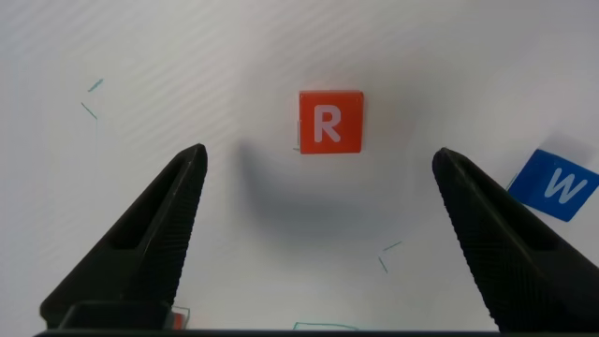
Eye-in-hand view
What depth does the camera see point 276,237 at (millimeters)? 178 mm
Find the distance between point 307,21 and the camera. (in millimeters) 141 mm
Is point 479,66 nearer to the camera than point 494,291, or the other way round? point 494,291
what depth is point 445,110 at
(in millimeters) 156 mm
